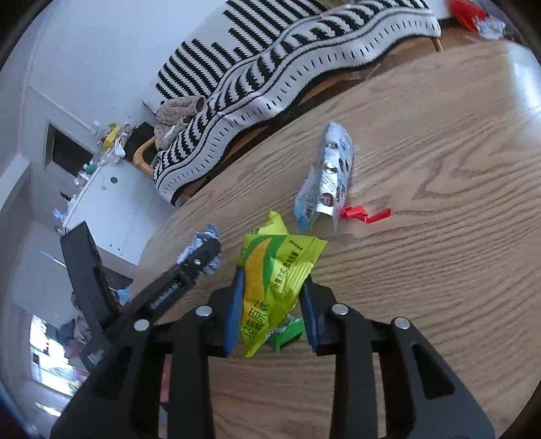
(1) The point at (285, 184) or the point at (279, 69), which one's closer?
[1] the point at (279, 69) [2] the point at (285, 184)
Solution: [2]
(2) What's the 3D distance the point at (285, 184) to the point at (279, 171)?
[1] 3 cm [2] 5 cm
Solution: [1]
(3) At what distance from the camera does the point at (408, 101) appear?
[1] 28 cm [2] 45 cm [3] 17 cm
Solution: [3]
(4) Please compare the point at (193, 254) and the point at (163, 192) and say which is nearer to the camera.
[1] the point at (163, 192) [2] the point at (193, 254)
Solution: [2]
(5) How much greater is the camera distance to the point at (135, 155) than to the point at (279, 171)?
[1] 71 cm [2] 39 cm
Solution: [1]
(6) Kindly provide the distance between the point at (279, 69) and the point at (193, 254).
[1] 72 cm [2] 115 cm [3] 45 cm
Solution: [1]
